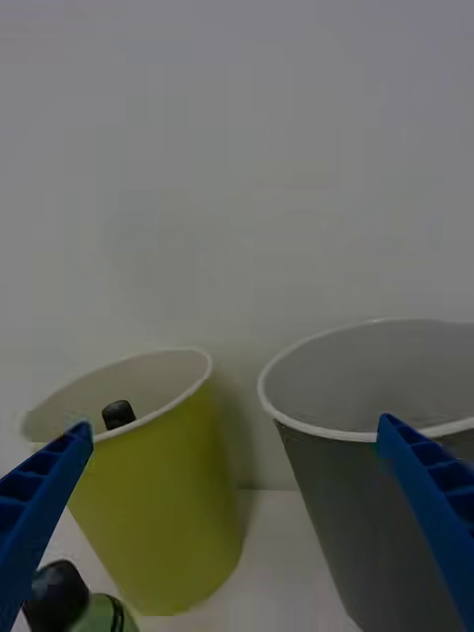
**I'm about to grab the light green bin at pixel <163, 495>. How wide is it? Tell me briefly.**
Close to 16.5 cm.

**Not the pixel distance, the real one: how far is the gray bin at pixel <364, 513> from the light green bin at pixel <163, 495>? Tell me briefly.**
roughly 18.1 cm

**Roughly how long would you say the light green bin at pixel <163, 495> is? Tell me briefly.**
28.2 cm or so.

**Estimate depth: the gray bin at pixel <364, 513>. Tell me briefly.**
That's 25.7 cm.

